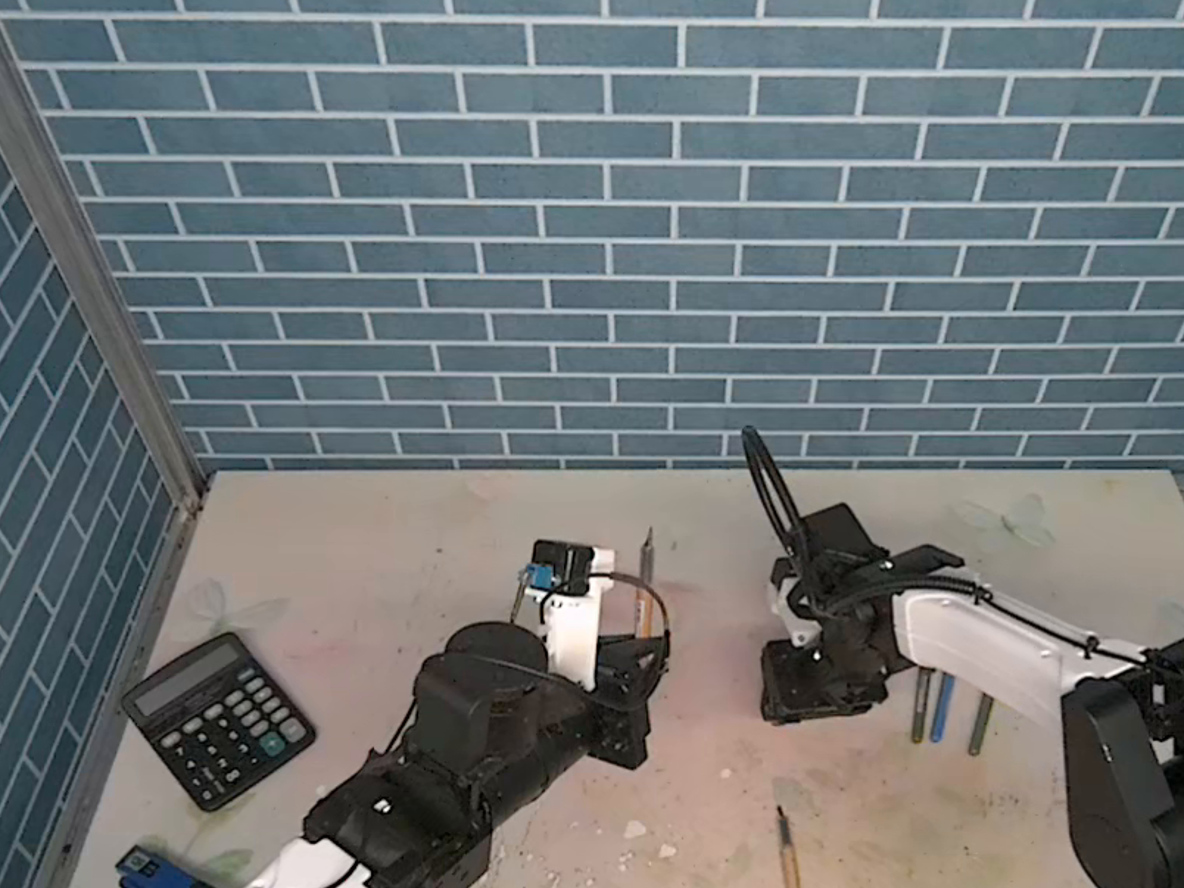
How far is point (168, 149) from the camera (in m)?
0.97
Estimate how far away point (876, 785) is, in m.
0.99
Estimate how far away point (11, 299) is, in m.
0.94
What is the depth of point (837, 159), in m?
0.97
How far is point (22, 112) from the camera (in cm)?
91.7
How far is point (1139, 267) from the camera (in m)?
1.06
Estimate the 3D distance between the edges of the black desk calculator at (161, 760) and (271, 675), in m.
0.12
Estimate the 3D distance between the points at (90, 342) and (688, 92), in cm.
64.1
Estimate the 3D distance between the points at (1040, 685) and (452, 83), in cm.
68.9
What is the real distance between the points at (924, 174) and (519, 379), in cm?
45.8
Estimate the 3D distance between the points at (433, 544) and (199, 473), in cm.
31.2
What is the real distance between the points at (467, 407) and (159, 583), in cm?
39.3
